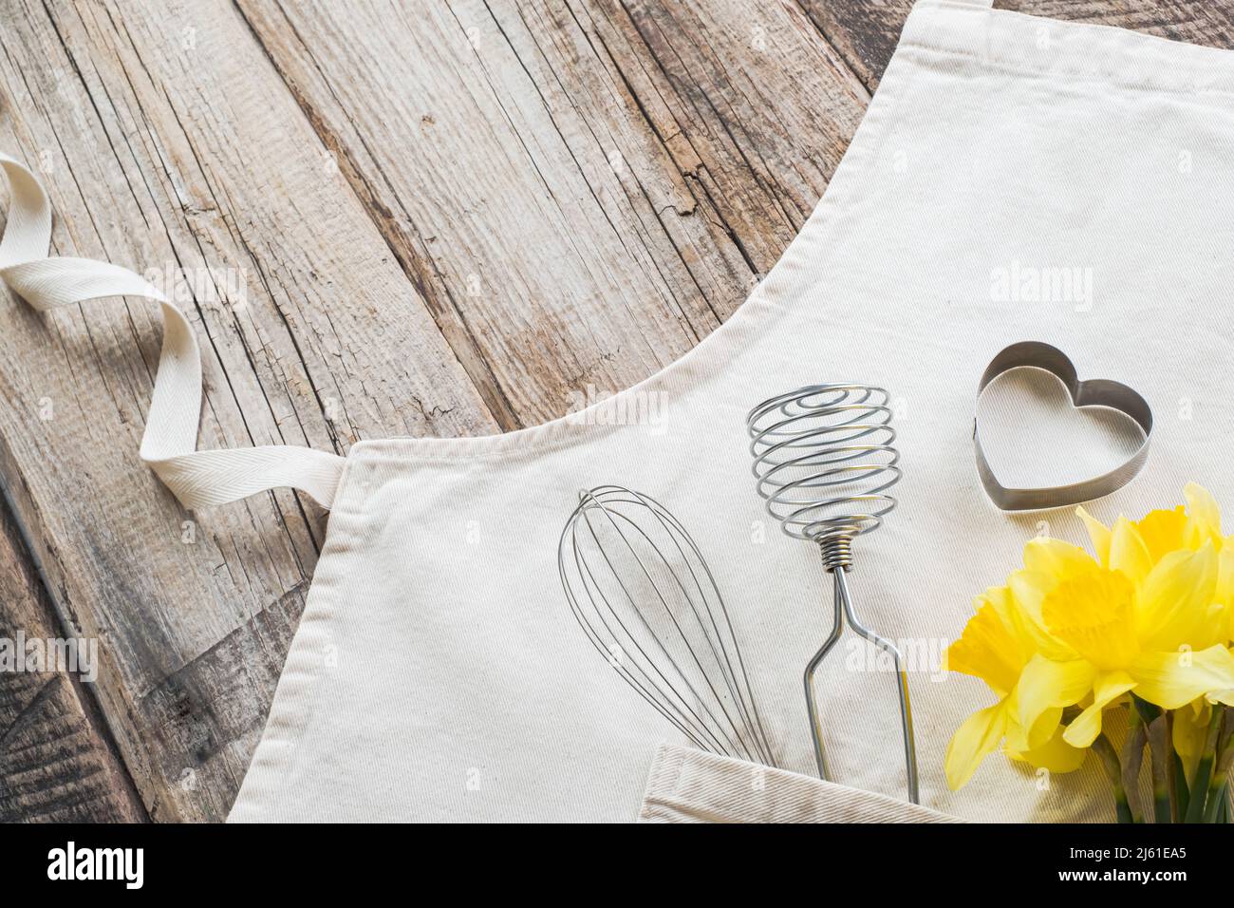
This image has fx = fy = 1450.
Input: Can you estimate how wide the whisk wire loop at column 659, row 619 actually is?
A. 33mm
B. 61mm
Output: B.
Input: Is the metal cookie cutter at column 1077, row 399's width under 50mm?
A. No
B. Yes
Output: A.
Input: narrower than 55mm, the daffodil petal at column 1179, row 602?
A. Yes
B. No
Output: A.
Input: What's the 3D distance the metal cookie cutter at column 1077, row 399 to the daffodil petal at column 1179, row 602?
A. 433mm
B. 929mm
C. 202mm
D. 1993mm
Output: C.
Input: From the camera, how far is the whisk wire loop at column 659, row 619?
A. 1186mm
B. 663mm
C. 2124mm
Output: B.
